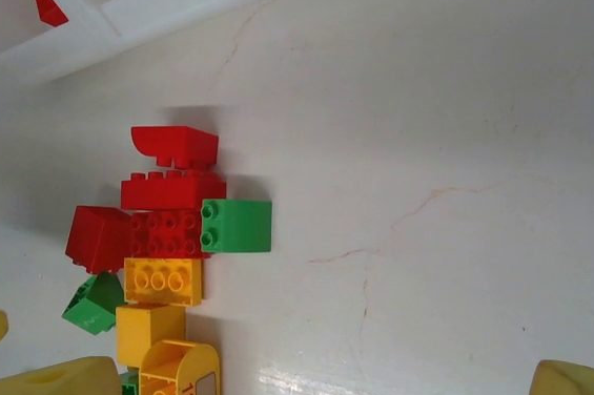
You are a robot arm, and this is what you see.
Mirror this picture across its horizontal midline: is the yellow brick at pixel column 143, row 325 now right or left of centre?
left
If the picture were rotated 90 degrees to the left, would the yellow brick at pixel column 143, row 325 sit above or below the green brick at pixel column 236, row 225?
below
An arm moving in from the image's left side grabs the first object it reaches horizontally. Which is it, the green lego at pixel column 91, row 310 or the green brick at pixel column 236, row 225?
the green lego
